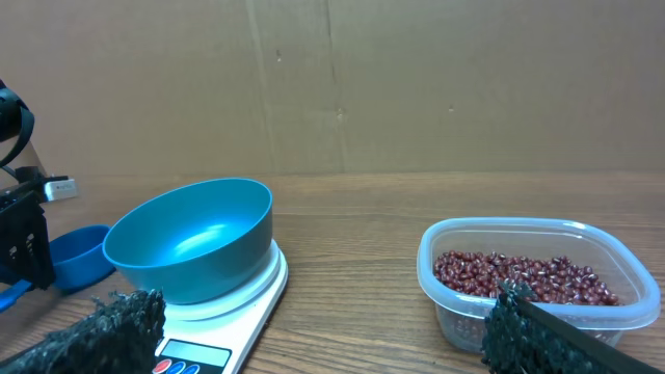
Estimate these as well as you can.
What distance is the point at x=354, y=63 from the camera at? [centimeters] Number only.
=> 56.7
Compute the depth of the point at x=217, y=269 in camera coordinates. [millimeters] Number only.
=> 292
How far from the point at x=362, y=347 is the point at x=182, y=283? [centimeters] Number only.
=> 16.6
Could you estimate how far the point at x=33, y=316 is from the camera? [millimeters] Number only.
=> 388
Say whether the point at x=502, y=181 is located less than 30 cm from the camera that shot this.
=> nope
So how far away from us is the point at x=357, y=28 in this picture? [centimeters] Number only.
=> 54.3
